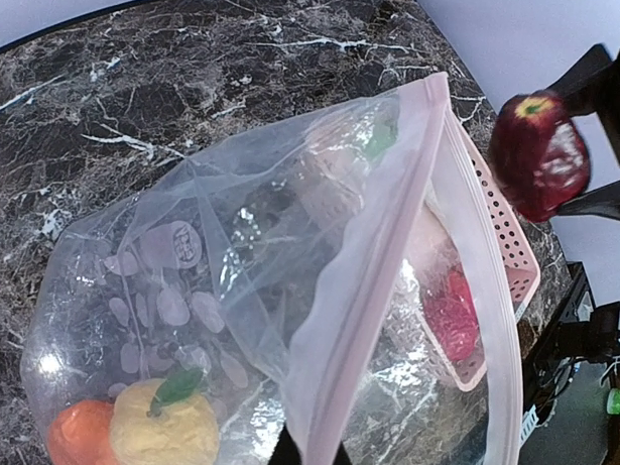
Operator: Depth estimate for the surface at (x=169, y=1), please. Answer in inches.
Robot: 14.2 inches
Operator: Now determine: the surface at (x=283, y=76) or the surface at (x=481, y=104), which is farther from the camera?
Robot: The surface at (x=481, y=104)
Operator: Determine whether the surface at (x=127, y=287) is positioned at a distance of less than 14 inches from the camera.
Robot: Yes
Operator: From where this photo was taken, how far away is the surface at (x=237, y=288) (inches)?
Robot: 12.0 inches
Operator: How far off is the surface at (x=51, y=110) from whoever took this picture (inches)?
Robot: 10.9 inches
